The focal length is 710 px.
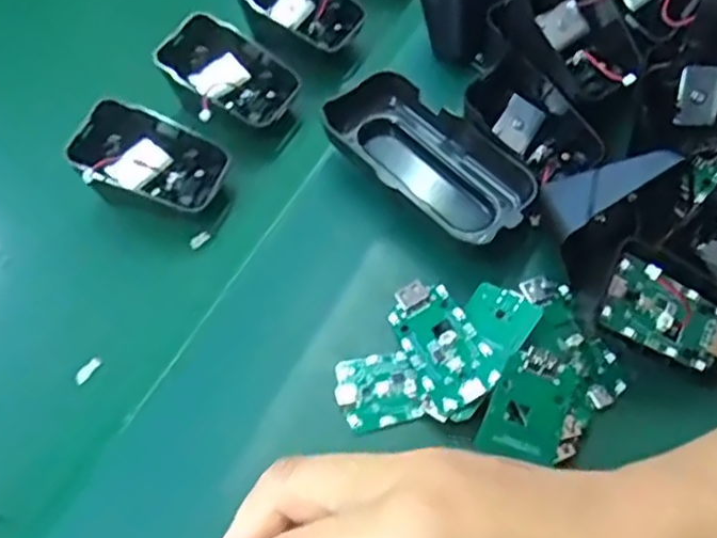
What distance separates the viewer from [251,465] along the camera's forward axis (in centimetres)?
36.5

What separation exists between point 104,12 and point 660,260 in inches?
33.10

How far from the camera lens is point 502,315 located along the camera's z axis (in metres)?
0.303

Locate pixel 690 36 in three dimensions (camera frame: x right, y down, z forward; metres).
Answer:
(0.157, -0.110, 0.325)

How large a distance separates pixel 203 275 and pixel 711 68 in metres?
0.267

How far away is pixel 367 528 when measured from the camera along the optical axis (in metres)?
0.189

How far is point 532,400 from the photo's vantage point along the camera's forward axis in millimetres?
280

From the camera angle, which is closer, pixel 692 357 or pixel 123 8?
pixel 692 357

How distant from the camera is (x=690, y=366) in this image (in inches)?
11.45

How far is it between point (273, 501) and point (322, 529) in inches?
1.03

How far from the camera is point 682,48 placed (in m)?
0.333

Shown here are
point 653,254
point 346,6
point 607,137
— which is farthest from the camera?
point 346,6

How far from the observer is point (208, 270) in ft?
1.230

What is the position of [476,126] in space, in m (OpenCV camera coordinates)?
(0.057, -0.069, 0.340)

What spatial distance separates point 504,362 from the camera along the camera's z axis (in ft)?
0.948

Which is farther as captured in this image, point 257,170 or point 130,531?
point 257,170

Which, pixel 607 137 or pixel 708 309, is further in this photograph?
pixel 607 137

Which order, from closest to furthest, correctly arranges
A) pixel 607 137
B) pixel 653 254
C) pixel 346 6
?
pixel 653 254
pixel 607 137
pixel 346 6

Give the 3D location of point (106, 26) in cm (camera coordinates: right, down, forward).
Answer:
(-31.9, -30.8, 93.4)

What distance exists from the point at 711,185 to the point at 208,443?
27.9cm

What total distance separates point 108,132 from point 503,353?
0.217 m

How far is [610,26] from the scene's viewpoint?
34.9 centimetres
